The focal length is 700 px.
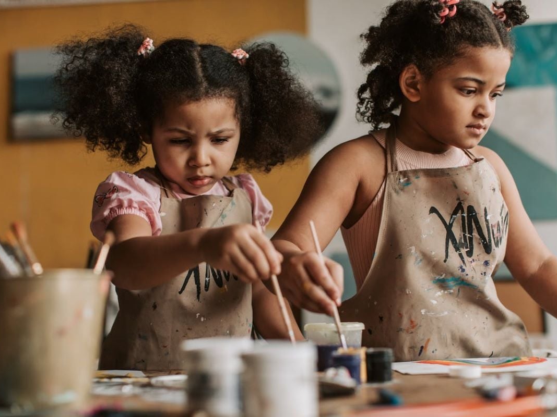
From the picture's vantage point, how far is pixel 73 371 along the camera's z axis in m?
0.71

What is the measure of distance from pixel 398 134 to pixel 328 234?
0.28 meters

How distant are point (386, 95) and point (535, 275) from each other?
1.65ft

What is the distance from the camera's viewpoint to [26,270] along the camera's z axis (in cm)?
75

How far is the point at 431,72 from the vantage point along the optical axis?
1.37 meters

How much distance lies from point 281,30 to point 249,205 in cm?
223

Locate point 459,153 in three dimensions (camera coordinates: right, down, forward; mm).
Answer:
(386, -117, 1493)

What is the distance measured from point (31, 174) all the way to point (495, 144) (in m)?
2.34

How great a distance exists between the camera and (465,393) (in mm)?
798

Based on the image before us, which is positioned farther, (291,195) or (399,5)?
(291,195)

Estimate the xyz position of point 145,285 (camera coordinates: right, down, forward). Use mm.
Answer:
(-207, 120, 1105)

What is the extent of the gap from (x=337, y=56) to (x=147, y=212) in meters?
2.32

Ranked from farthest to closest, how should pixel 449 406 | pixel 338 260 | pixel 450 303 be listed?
pixel 338 260 > pixel 450 303 > pixel 449 406

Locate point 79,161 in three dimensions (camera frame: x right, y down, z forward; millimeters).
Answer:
(-1028, -244, 3655)

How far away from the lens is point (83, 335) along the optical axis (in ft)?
2.36

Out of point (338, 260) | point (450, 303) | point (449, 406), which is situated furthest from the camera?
point (338, 260)

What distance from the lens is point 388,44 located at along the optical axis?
1.48 metres

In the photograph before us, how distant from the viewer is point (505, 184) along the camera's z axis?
1529mm

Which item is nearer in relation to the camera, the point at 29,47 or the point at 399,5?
the point at 399,5

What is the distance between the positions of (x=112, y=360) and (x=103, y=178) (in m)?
2.43

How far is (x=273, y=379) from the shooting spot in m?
0.65

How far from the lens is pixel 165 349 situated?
132cm

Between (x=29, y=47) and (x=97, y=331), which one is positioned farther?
(x=29, y=47)
